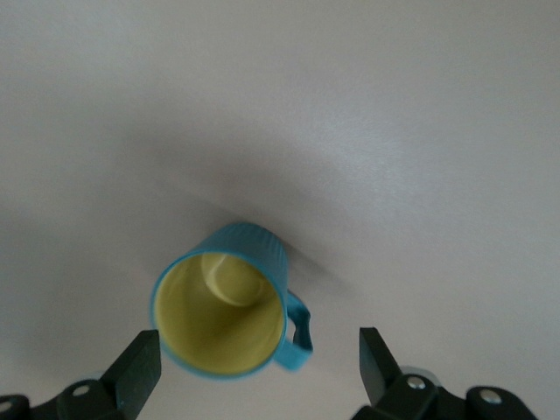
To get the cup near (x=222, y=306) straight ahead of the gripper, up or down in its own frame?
Go down.
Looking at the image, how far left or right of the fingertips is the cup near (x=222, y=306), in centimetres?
It comes to 3.7 centimetres to the left.
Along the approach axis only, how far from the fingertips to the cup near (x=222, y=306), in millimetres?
Still 113 millimetres.
